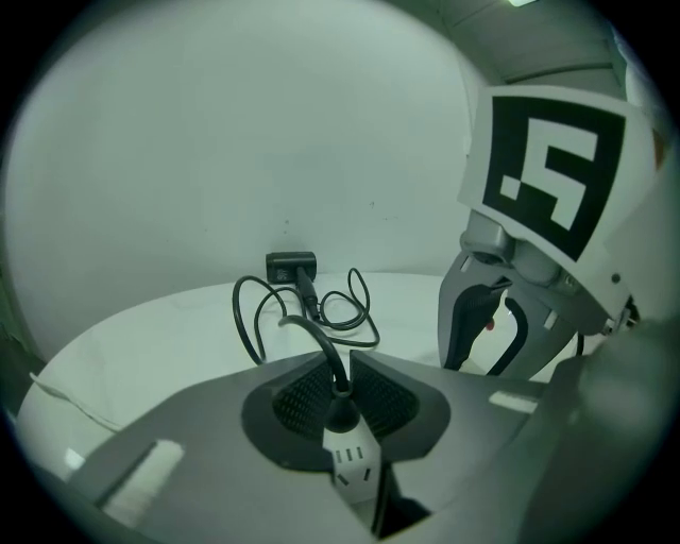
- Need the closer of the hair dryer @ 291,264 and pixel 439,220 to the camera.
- the hair dryer @ 291,264
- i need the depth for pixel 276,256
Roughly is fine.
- roughly 35 centimetres
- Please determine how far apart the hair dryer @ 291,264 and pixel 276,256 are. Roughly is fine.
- roughly 4 centimetres
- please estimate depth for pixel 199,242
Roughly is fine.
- roughly 33 centimetres
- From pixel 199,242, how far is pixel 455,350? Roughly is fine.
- roughly 52 centimetres
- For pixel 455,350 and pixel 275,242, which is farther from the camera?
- pixel 275,242
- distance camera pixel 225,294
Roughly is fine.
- roughly 29 centimetres
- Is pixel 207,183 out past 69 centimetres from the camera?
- no
